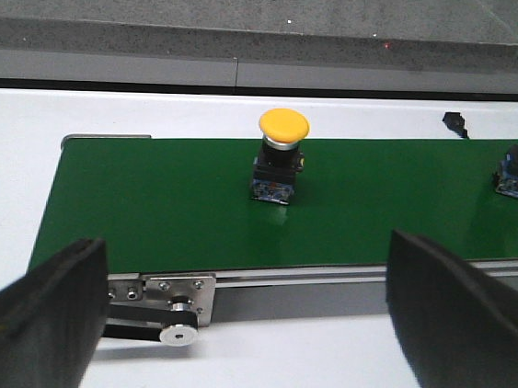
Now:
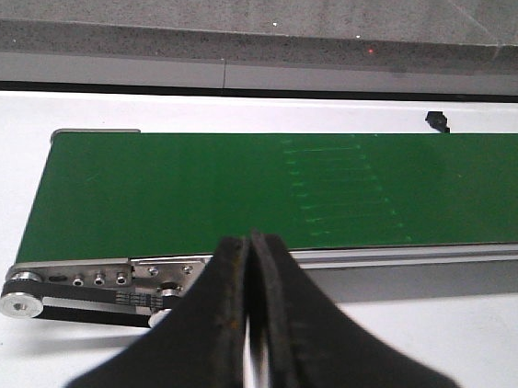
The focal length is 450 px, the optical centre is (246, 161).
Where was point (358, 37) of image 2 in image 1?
[375, 35]
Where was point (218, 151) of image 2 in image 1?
[230, 158]
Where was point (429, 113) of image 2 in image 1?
[446, 114]
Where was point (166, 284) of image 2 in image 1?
[177, 298]
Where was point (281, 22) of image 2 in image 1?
[295, 19]
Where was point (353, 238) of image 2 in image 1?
[369, 253]
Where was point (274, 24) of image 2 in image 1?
[288, 21]
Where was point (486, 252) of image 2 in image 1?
[505, 268]
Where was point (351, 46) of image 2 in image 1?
[368, 45]
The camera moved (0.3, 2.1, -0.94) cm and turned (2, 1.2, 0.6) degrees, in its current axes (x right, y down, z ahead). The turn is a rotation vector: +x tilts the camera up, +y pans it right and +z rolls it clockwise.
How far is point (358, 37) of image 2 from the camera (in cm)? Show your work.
Same point in image 1: (375, 35)
Lens distortion: small
Without the rotation = (375, 35) rotated by (-2, -1.2, -0.6) degrees = (363, 51)
Disparity in y = 51 − 37 = 14 px
Pixels from centre = 51 − 161 = -110 px
Depth = (focal length × move down − pixels from centre × move ahead) ÷ disparity = (450 × 2.1 − (-110) × (-0.94)) ÷ 14 = (945 − 103.4) ÷ 14 = 841.6 ÷ 14 = 60.1 cm
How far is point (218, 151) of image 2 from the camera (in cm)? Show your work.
Same point in image 1: (230, 158)
Lens distortion: small
Without the rotation = (230, 158) rotated by (-2, -1.2, -0.6) degrees = (221, 174)
Disparity in y = 174 − 151 = 23 px
Pixels from centre = 174 − 161 = 13 px
Depth = (focal length × move down − pixels from centre × move ahead) ÷ disparity = (450 × 2.1 − 13 × (-0.94)) ÷ 23 = (945 − (-12.22)) ÷ 23 = 957.22 ÷ 23 = 41.6 cm
